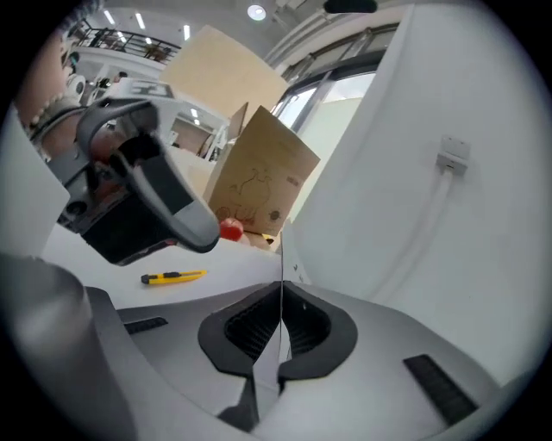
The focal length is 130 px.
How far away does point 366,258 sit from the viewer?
0.29 metres

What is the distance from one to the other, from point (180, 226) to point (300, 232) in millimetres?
399

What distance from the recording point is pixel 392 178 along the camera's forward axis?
0.28 m

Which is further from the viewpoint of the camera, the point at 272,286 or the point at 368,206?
the point at 368,206

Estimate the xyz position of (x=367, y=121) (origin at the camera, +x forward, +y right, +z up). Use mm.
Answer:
(340, 300, 341)

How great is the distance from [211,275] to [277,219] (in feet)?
1.35

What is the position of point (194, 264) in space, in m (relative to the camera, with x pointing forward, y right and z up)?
(0.193, -0.150, -0.079)

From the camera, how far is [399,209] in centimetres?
25.6

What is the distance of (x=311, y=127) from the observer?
1.11 meters

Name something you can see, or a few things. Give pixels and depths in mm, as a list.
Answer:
- yellow utility knife (172, 276): 139 mm

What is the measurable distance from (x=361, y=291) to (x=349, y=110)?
124.8cm

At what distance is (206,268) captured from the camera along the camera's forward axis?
201 mm

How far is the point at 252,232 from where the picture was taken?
0.55 m

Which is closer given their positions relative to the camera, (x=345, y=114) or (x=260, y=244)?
(x=260, y=244)

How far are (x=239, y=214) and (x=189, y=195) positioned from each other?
41.4 cm

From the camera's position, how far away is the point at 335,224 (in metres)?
0.38

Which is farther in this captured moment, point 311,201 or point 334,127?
point 334,127

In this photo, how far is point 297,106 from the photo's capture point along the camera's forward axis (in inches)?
55.28
